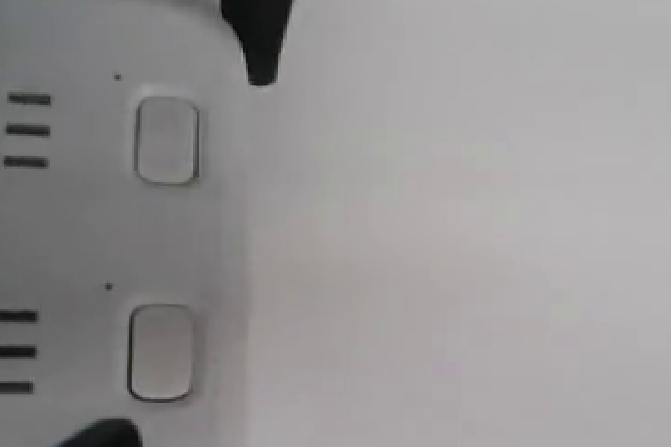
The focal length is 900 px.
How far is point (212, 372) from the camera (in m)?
0.169
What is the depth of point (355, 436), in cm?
19.8
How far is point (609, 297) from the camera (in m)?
0.222
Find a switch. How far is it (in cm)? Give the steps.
Pixel: (168, 120)
Edge pixels: (167, 98), (167, 184)
Size in the image = 184 - 98 = 86 px
Real size ≈ 1.8 cm
Depth = focal length * real size / size in the image = 900 * 1.8 / 86 = 18.8 cm
